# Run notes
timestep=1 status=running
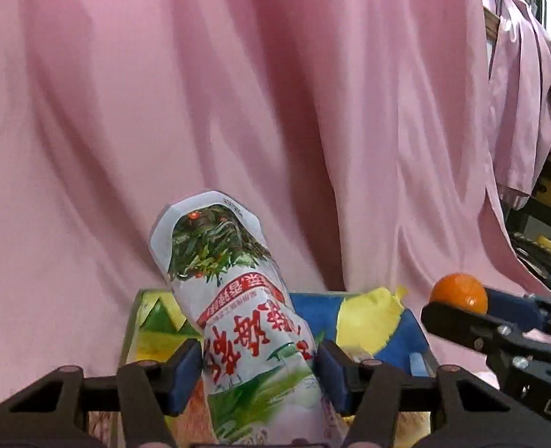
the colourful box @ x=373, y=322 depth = 18.1 inches.
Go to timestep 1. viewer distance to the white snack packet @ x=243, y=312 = 5.3 inches.
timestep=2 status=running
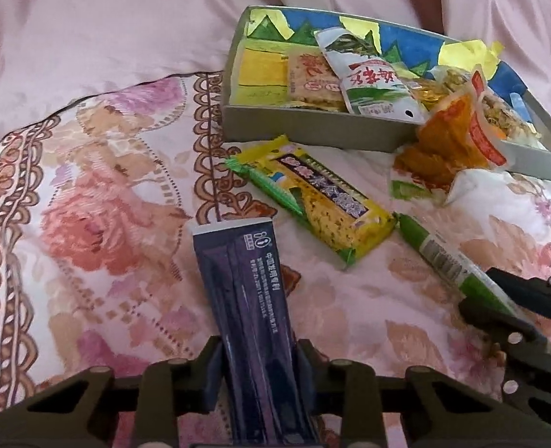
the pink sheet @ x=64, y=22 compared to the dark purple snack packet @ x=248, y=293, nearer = The dark purple snack packet.
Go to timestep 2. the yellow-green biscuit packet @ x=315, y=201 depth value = 8.5 inches.
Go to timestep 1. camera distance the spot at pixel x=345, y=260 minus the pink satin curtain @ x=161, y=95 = 5.6 inches.
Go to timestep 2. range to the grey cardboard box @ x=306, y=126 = 10.3 inches.
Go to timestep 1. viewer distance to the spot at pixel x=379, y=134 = 16.4 inches.
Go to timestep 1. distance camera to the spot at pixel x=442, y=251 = 20.2 inches.
